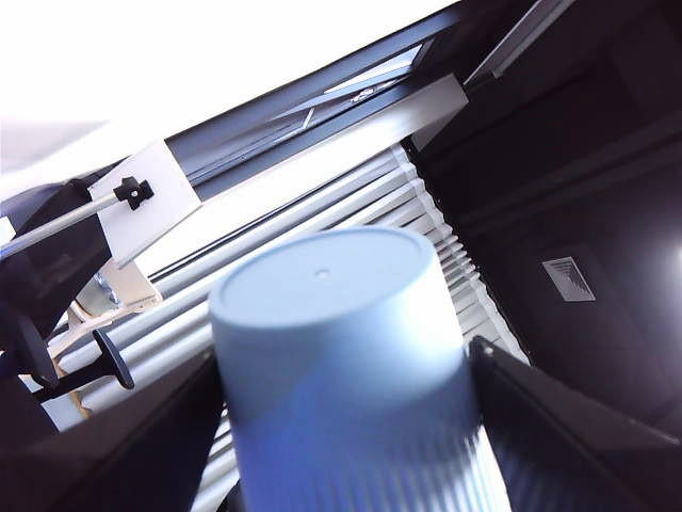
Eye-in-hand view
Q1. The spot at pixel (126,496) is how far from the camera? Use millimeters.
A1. 83mm

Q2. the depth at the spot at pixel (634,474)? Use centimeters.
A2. 6.9cm

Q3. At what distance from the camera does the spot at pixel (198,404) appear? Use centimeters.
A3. 10.9cm

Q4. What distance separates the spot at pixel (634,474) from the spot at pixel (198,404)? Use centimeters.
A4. 8.5cm

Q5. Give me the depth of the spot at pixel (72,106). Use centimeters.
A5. 97.6cm

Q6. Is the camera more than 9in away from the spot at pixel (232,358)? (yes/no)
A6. no

